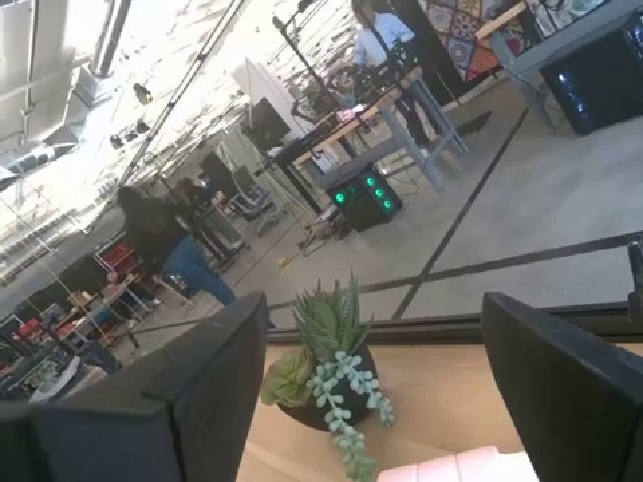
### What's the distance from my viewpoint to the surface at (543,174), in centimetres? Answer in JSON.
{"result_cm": 252.5}

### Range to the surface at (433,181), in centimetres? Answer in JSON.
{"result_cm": 349.8}

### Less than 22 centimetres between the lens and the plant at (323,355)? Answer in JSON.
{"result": false}

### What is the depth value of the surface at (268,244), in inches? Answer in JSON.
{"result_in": 177.3}

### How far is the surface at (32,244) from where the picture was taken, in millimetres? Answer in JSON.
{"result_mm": 3984}

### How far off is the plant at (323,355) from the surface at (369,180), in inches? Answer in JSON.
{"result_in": 127.6}

